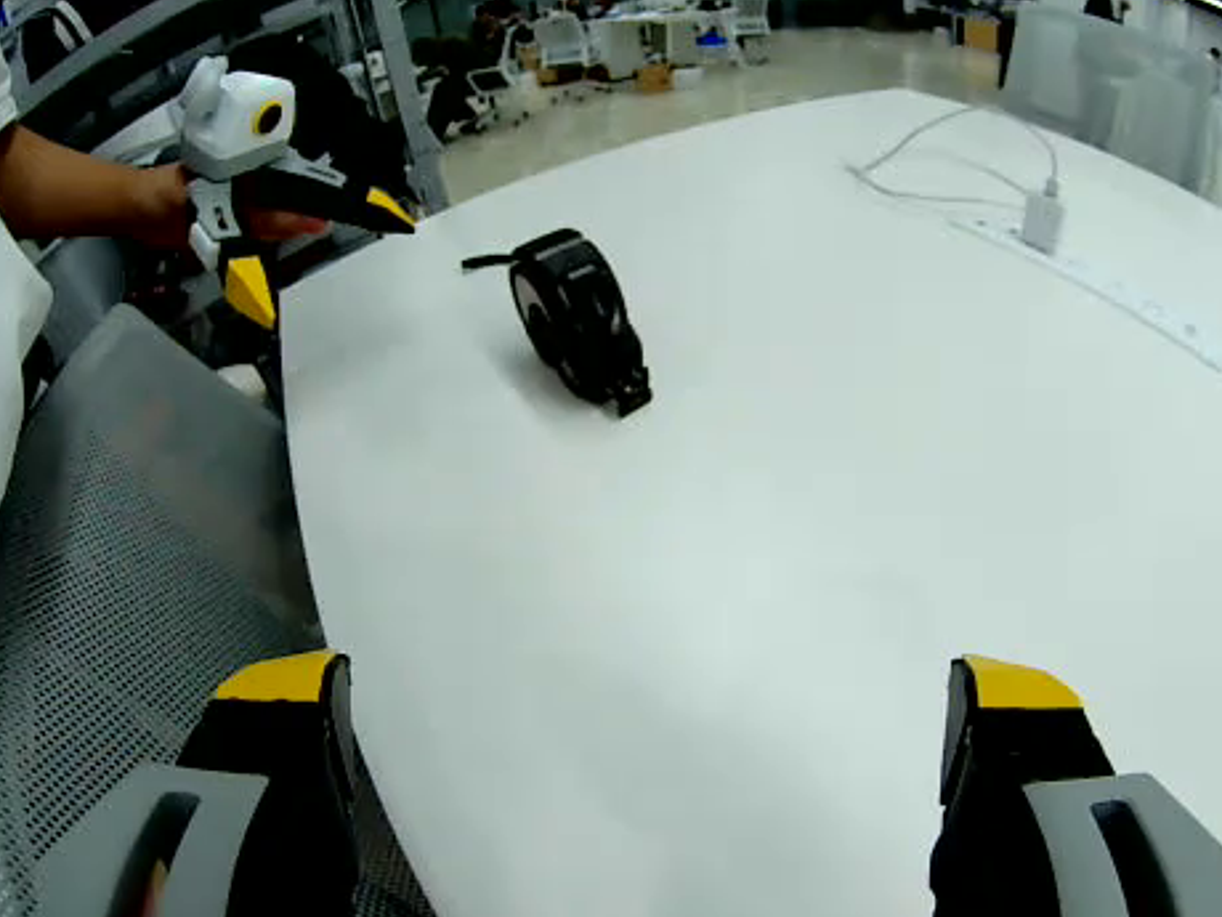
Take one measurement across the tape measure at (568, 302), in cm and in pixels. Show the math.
True span ≈ 11.3 cm
Endpoints: (519, 245), (650, 398)
Apparent span = sqrt((650 - 519)^2 + (398 - 245)^2) = 201 px
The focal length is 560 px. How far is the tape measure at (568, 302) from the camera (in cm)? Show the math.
Distance from the camera = focal length * true span / apparent span = 560 * 11.3 / 201 = 31.5 cm
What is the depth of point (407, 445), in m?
0.314
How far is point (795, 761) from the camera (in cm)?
16.4
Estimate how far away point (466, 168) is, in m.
2.832
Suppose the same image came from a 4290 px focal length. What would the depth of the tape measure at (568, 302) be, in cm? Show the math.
Distance from the camera = focal length * true span / apparent span = 4290 * 11.3 / 201 = 241.2 cm
